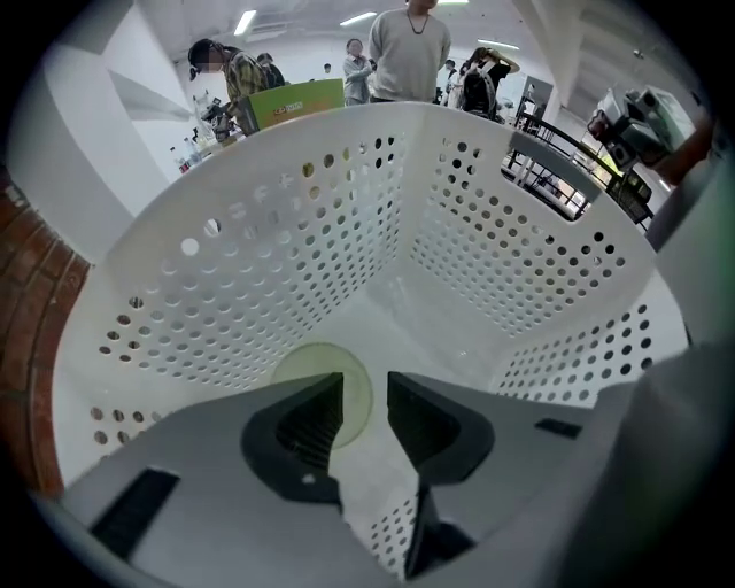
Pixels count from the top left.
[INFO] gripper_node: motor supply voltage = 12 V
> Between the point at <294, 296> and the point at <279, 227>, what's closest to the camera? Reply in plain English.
In this photo, of the point at <294, 296> and the point at <279, 227>, the one closer to the camera is the point at <279, 227>.
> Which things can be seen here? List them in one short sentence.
A white laundry-style basket, a pale round disc, gripper jaws, a green box, a brick surface and several people are in view.
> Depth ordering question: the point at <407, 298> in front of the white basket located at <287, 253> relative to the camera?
No
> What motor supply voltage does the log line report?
12 V
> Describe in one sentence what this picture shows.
A gripper with dark-tipped jaws reaches into a white plastic basket with a pale round object inside, while people stand in a bright room beyond.
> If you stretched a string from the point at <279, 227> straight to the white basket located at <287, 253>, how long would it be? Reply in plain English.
The real-world distance between the point at <279, 227> and the white basket located at <287, 253> is approximately 2.1 cm.
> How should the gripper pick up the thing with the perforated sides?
Grip it by the rim or handle slot.
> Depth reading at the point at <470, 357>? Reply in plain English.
The distance from the camera to the point at <470, 357> is 19.9 cm.
